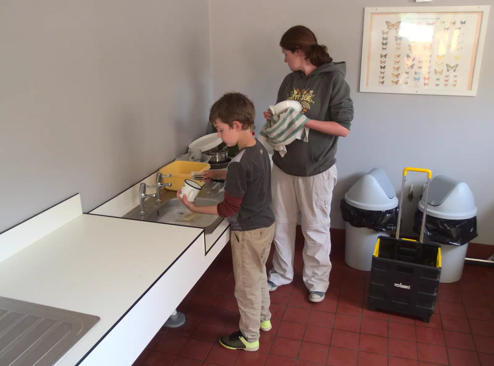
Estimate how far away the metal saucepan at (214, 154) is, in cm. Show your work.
Endpoints: (204, 153), (228, 153)
True size ≈ 15.6 cm
Size in pixels = 228 - 204 = 24 px
Focal length ≈ 390 px
Distance from the camera = focal length × true size / size in pixels = 390 × 15.6 / 24 = 253.5 cm
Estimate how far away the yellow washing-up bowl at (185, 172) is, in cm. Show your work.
Endpoints: (168, 189), (206, 163)
True size ≈ 27.3 cm
Size in pixels = √((206 - 168)² + (189 - 163)²) = 46 px
Distance from the camera = focal length × true size / size in pixels = 390 × 27.3 / 46 = 231.5 cm
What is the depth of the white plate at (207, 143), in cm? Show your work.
Endpoints: (189, 148), (217, 135)
True size ≈ 20.2 cm
Size in pixels = √((217 - 189)² + (148 - 135)²) = 31 px
Distance from the camera = focal length × true size / size in pixels = 390 × 20.2 / 31 = 254.1 cm
